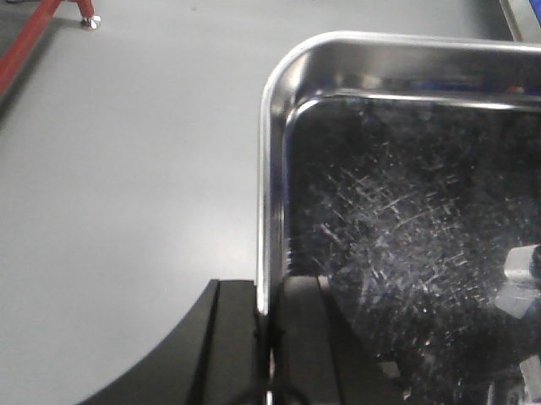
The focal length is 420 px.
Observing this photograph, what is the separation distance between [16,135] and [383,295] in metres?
1.550

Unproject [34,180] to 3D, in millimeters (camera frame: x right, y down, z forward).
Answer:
(-718, -8, 1335)

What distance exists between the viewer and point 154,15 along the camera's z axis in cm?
176.6

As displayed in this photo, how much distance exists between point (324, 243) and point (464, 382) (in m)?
0.079

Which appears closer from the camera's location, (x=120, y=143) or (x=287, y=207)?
(x=287, y=207)

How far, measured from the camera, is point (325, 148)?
0.599ft

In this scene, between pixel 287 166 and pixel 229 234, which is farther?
pixel 229 234

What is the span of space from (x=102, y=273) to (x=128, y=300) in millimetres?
107

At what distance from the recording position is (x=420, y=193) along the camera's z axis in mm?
179

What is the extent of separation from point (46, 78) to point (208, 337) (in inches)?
67.58

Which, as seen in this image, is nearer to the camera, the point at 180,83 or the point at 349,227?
the point at 349,227

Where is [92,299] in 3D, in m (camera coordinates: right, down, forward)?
(-0.458, 0.317, 1.144)

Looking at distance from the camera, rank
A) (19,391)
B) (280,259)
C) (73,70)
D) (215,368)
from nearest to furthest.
(215,368), (280,259), (19,391), (73,70)

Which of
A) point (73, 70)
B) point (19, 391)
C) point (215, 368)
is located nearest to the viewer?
point (215, 368)

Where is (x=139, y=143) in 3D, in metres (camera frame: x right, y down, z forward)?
(-0.414, -0.136, 1.431)

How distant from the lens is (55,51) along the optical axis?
1631mm

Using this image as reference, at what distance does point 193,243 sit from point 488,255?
1.147m

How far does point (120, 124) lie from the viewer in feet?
4.829

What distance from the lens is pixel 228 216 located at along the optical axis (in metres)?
1.337

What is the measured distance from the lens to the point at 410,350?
0.161 m

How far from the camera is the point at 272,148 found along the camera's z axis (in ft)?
0.577

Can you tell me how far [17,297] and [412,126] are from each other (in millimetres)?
1243

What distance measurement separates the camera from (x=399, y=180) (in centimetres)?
17.9
